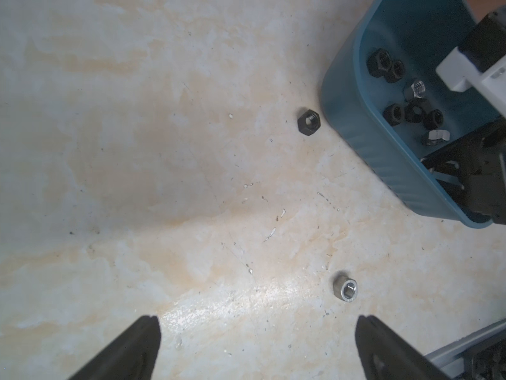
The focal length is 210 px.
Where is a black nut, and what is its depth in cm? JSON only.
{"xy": [380, 60], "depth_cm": 24.8}
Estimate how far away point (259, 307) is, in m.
0.213
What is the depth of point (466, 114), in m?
0.276
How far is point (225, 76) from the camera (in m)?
0.201
